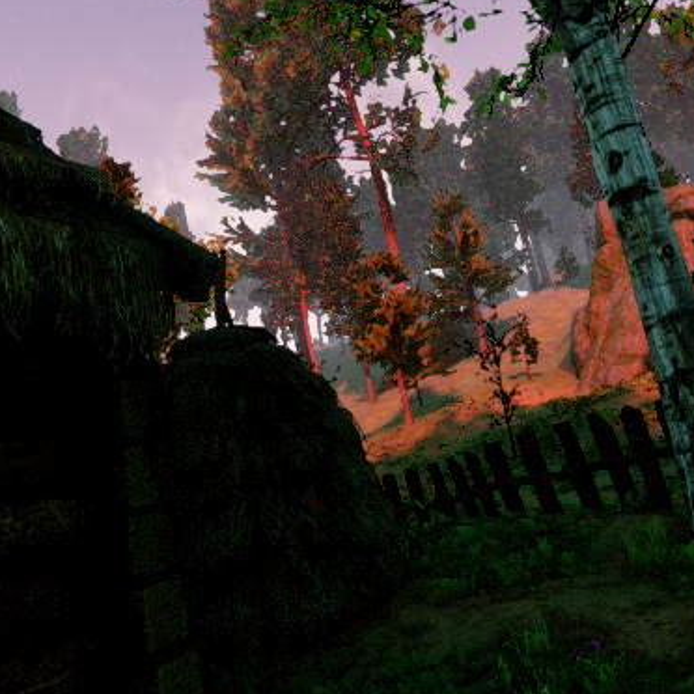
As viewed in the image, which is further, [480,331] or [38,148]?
[480,331]

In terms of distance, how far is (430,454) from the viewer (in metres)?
31.5

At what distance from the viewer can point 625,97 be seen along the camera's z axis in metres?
7.13

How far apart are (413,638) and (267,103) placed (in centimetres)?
7067

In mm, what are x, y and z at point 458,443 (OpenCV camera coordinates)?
(5156, 4649, 29907)

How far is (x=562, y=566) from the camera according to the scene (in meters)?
6.55

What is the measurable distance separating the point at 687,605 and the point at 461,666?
5.08 feet

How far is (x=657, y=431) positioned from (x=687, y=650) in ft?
60.1

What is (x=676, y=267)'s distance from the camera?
22.6 ft

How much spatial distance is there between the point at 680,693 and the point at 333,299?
61793mm

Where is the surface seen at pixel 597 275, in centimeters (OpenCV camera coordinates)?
(1576, -461, 4115)

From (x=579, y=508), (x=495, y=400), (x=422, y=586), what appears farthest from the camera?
(x=495, y=400)

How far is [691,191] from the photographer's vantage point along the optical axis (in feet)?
128

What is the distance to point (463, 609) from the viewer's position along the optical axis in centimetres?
486

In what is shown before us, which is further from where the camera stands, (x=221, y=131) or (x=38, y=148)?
(x=221, y=131)

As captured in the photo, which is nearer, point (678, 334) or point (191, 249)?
point (191, 249)

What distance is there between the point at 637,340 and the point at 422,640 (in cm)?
3182

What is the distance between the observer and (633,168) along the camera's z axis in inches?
276

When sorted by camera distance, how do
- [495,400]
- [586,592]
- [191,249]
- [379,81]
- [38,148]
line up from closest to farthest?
[191,249]
[38,148]
[586,592]
[495,400]
[379,81]

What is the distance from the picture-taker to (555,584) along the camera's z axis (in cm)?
517

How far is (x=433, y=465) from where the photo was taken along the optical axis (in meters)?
10.6

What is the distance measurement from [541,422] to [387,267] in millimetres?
16038

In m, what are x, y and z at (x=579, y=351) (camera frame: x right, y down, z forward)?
(13.92, 0.29, 39.11)
